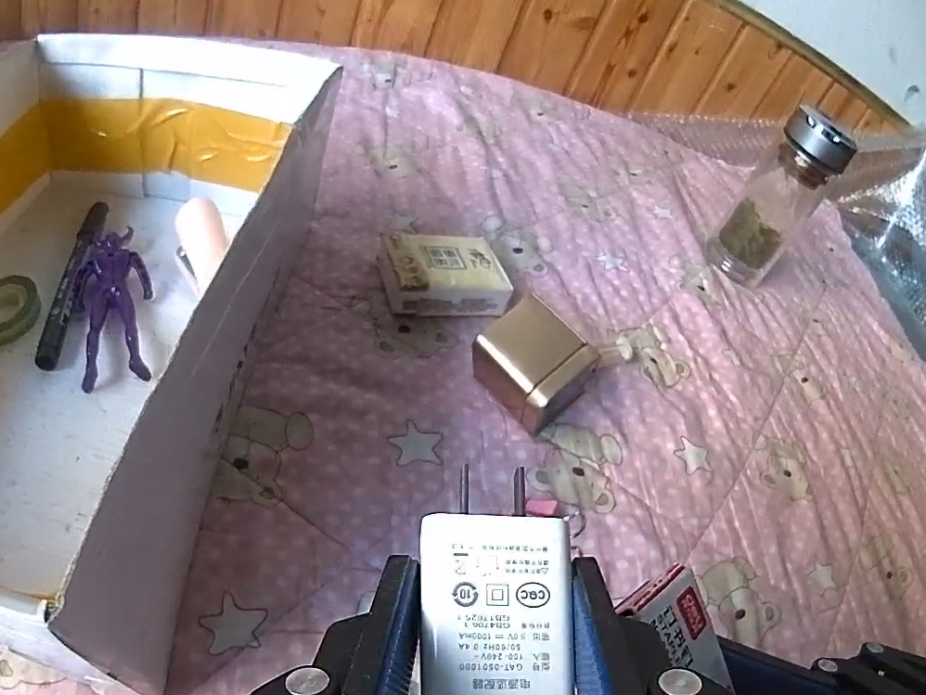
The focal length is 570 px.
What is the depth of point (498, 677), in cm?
10.1
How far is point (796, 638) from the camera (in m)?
0.298
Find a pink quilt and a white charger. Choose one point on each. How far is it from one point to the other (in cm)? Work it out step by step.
Pink quilt: pixel (820, 405), depth ≈ 44.3 cm
White charger: pixel (497, 616), depth ≈ 10.5 cm
Offset across the image ≈ 29.5 cm
Depth offset = 44.3 - 10.5 = 33.8 cm
Total distance = √(offset across the image² + depth offset²) = √(29.5² + 33.8²) = 44.9 cm
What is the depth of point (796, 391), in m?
0.445
